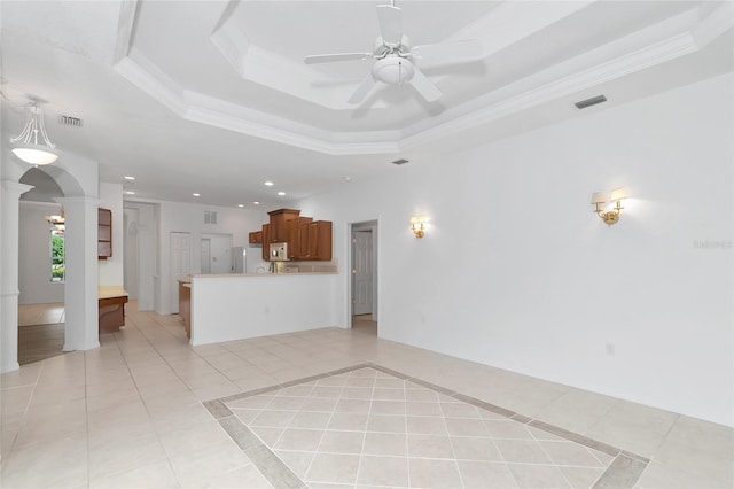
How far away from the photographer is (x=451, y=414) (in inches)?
120

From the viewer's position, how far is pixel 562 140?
3881mm

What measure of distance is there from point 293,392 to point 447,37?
3.60 metres

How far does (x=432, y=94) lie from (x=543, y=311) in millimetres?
2667

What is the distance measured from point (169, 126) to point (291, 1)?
208cm

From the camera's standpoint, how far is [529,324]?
4.12 meters

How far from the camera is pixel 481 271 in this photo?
4.65 m

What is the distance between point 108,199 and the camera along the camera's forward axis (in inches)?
264

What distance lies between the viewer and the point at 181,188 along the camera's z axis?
7.30 m

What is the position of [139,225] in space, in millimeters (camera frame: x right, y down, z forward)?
(-5928, -493, 9344)

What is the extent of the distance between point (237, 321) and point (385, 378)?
3.10 m

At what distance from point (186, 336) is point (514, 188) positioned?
5614mm

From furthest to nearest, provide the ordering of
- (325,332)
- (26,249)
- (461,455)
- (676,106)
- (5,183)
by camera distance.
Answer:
(26,249) > (325,332) > (5,183) > (676,106) > (461,455)

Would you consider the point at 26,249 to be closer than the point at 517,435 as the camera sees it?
No

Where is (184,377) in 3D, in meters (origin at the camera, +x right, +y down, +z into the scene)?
(-2.04, 1.48, 4.00)

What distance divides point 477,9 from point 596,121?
1.76m

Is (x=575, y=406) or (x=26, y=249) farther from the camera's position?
(x=26, y=249)

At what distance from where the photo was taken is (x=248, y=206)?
9633 mm

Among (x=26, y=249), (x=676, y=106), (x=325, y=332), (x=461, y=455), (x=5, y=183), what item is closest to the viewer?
(x=461, y=455)

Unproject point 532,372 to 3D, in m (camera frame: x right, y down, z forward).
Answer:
(1.88, 1.45, 4.06)

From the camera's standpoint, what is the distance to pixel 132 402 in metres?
3.28

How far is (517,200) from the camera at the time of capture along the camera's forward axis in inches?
169

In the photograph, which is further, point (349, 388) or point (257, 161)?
point (257, 161)
